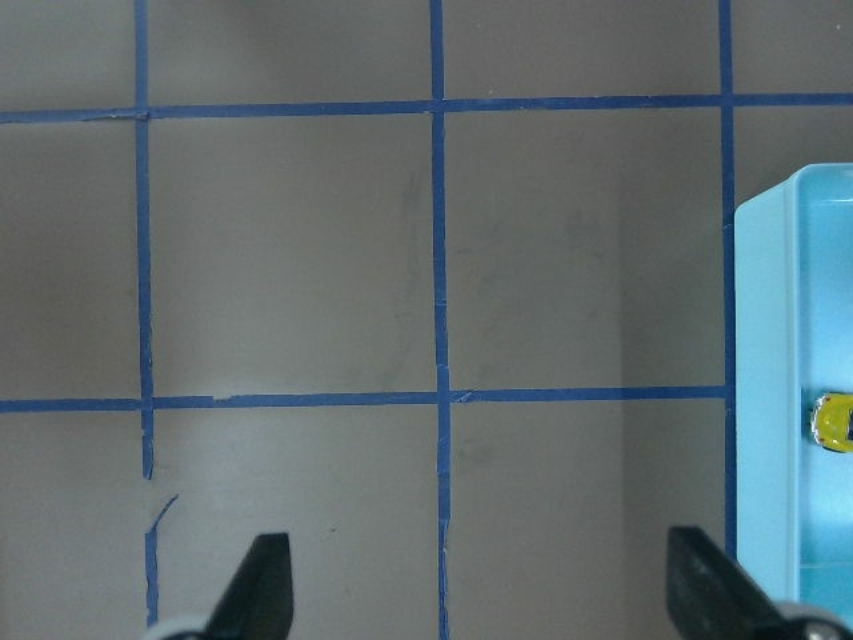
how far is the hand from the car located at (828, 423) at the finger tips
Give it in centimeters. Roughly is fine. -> Distance from the claw tips to the car located at (828, 423) is estimated at 45 centimeters.
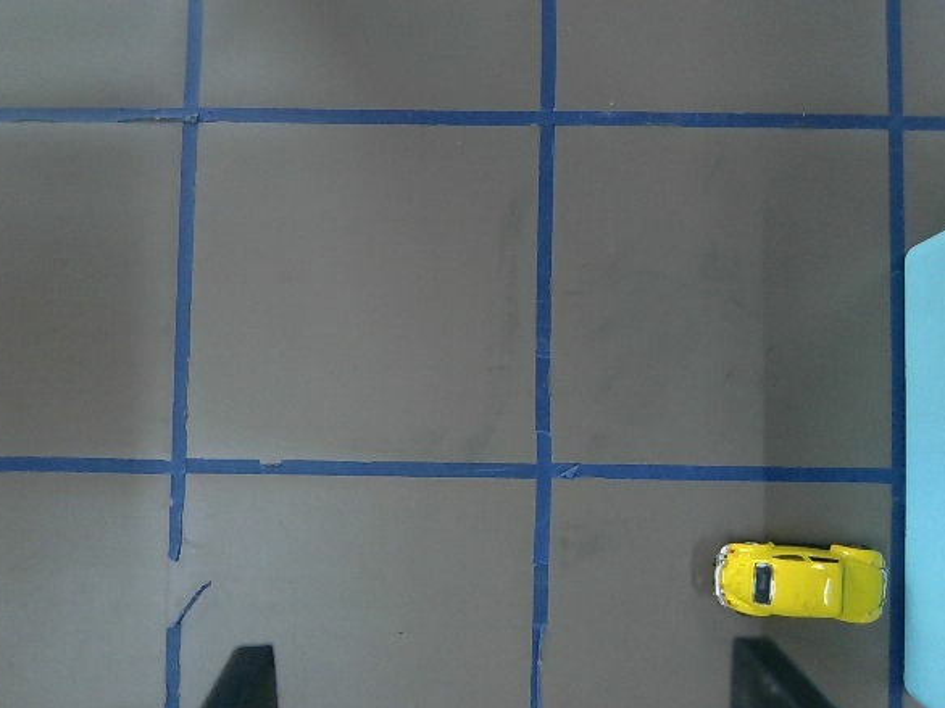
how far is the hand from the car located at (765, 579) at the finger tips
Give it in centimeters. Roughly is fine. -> Distance from the claw tips to the car located at (765, 579) is estimated at 37 centimeters.
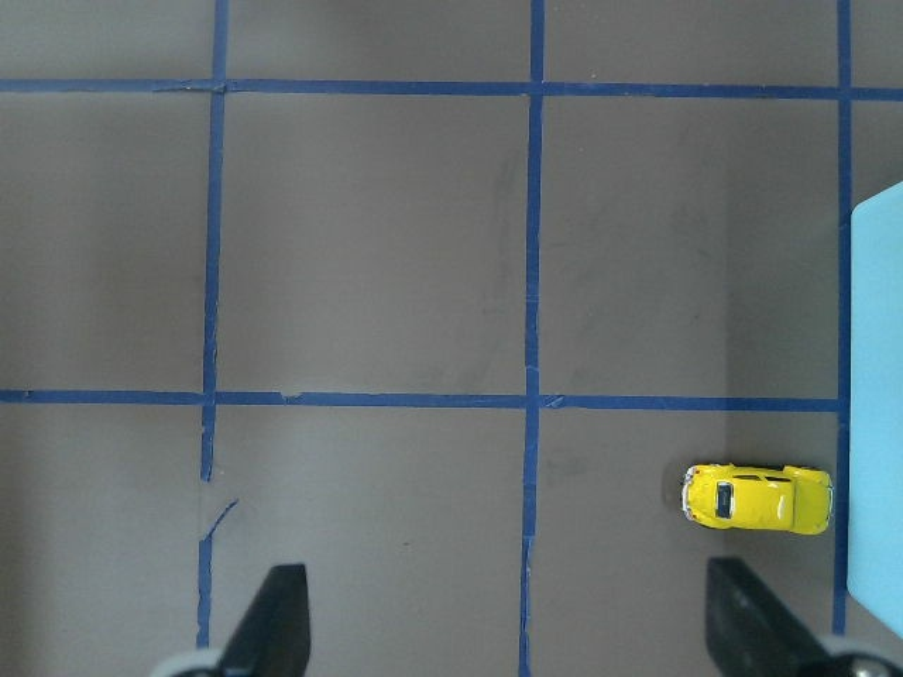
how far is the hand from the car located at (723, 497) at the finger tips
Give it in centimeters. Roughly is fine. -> Distance from the claw tips to the car located at (723, 497) is estimated at 36 centimeters.
